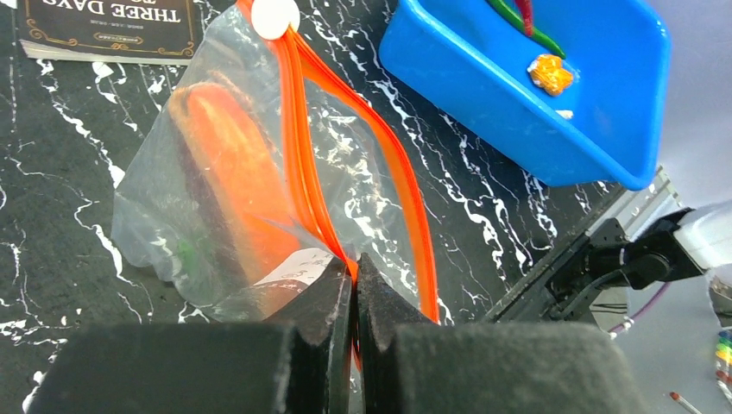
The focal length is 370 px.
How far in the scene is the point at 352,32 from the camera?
0.476 metres

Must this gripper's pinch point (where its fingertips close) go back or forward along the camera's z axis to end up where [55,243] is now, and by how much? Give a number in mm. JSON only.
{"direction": "forward", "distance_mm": 161}

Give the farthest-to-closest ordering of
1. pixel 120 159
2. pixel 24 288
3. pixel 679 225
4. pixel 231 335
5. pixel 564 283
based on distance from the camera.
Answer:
pixel 564 283
pixel 679 225
pixel 120 159
pixel 24 288
pixel 231 335

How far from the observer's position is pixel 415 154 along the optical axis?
18.74 inches

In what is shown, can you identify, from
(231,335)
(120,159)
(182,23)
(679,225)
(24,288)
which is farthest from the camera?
(679,225)

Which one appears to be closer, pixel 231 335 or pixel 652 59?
pixel 231 335

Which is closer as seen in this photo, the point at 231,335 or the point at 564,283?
the point at 231,335

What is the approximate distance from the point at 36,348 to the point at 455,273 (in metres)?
0.414

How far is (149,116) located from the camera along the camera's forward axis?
1.181 ft

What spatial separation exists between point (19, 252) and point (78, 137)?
0.353 ft

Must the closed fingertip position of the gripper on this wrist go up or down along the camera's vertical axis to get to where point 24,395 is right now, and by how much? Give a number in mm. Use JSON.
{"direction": "down", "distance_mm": 124}

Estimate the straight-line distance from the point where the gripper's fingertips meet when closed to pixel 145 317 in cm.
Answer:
26.7

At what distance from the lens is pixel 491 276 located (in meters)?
0.485

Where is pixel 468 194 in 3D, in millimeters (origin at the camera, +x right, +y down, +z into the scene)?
(145, -21, 497)

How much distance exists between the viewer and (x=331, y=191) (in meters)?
0.419

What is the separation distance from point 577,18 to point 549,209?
30.4 cm

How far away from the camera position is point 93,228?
1.061 feet

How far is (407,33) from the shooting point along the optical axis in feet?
1.304

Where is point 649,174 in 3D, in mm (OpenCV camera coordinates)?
(356, -44, 452)

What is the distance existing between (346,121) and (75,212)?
0.931 ft

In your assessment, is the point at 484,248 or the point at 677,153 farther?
the point at 677,153

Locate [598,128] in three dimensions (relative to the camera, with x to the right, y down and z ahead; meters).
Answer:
(0.357, -0.123, 0.552)

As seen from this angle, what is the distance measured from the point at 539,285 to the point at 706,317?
404 millimetres

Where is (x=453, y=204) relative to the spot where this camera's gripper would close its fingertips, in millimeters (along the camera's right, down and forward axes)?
(124, -26, 335)

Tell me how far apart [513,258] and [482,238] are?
0.183 ft

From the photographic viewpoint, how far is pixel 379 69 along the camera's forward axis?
0.481 metres

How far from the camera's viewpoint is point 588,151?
422 millimetres
